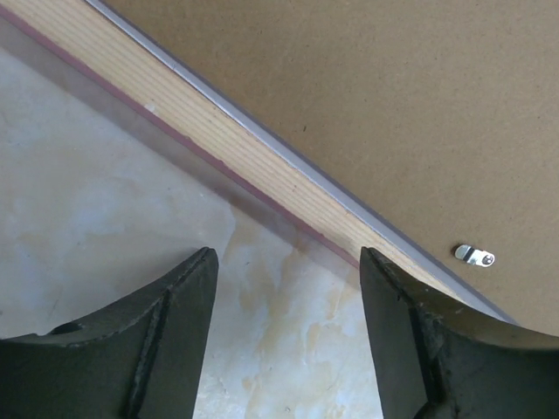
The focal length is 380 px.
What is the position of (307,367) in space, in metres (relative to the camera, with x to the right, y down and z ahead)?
(0.013, 0.074, 0.176)

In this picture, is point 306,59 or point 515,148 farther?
point 515,148

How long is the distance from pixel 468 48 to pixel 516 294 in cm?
13.6

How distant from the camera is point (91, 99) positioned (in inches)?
5.00

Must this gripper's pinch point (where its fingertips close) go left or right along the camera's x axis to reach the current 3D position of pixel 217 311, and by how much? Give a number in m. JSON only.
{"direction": "left", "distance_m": 0.029}

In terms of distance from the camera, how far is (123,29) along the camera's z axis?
0.122 m

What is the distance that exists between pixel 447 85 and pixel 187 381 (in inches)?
6.51

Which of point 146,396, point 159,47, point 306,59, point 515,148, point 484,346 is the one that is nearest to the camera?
point 484,346

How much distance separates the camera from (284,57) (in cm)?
14.6

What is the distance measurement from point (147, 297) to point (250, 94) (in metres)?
0.083

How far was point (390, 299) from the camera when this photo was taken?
10.7cm

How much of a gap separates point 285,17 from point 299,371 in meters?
0.153

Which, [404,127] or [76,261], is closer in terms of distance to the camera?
[76,261]

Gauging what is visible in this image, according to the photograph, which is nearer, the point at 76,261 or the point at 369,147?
the point at 76,261

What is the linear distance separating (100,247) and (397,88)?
0.455ft

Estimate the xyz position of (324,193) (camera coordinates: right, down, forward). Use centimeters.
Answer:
(1.8, -0.6, 15.2)

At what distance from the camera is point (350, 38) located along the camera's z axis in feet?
0.508

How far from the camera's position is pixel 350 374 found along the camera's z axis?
18.5 cm

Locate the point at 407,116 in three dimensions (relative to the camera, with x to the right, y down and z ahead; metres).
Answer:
(0.058, -0.042, 0.169)

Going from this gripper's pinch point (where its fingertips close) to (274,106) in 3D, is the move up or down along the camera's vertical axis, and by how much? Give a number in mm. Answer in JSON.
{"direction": "up", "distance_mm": 59}

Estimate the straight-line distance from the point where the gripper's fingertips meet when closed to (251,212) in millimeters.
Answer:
25

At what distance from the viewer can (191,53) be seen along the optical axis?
0.132 meters

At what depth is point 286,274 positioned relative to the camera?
167 mm

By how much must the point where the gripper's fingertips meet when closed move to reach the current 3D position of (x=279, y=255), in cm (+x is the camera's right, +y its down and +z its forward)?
(-0.3, 0.1, 1.6)

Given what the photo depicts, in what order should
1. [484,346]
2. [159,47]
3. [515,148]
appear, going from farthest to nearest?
[515,148] > [159,47] > [484,346]

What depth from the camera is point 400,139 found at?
16.9 cm

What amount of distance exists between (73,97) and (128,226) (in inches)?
1.90
